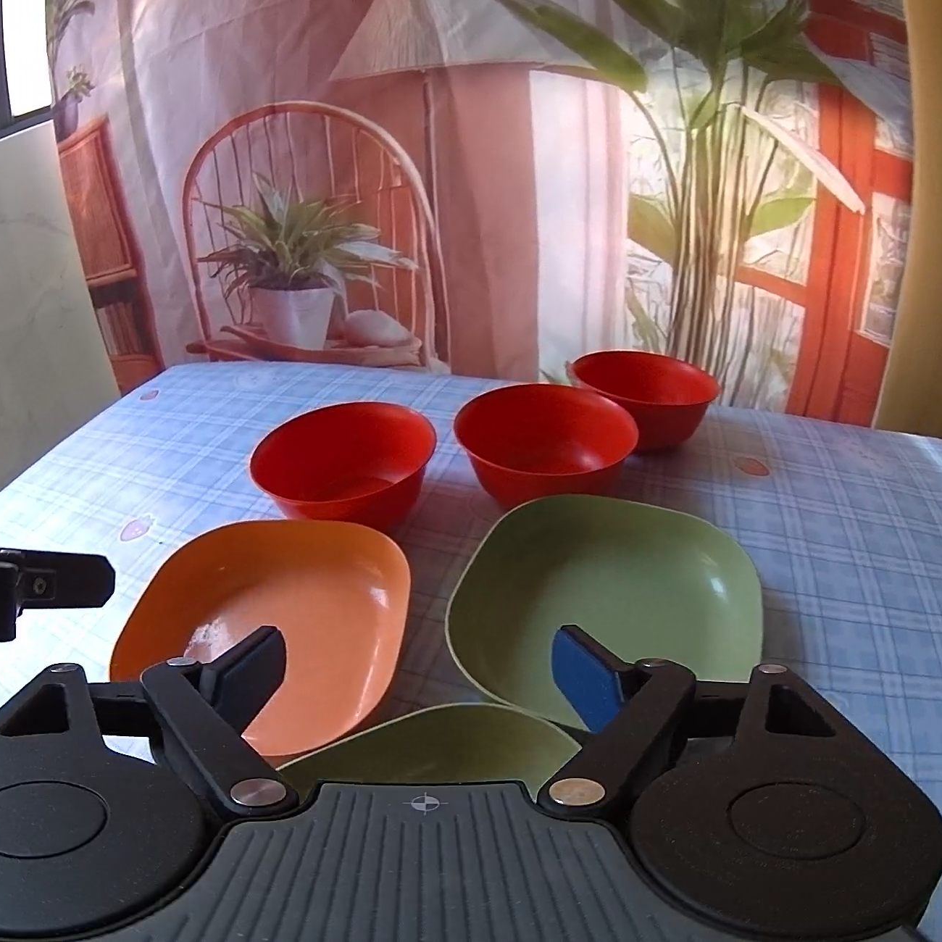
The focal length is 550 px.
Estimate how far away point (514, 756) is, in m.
0.197
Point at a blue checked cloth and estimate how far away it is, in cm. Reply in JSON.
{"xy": [885, 557], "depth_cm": 27.4}
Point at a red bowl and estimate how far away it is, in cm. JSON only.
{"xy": [535, 440], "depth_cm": 38.8}
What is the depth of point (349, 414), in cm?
38.1
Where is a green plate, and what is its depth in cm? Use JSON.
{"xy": [651, 580], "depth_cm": 28.2}
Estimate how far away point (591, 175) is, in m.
0.452
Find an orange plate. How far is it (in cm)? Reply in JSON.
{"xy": [329, 583], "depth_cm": 29.9}
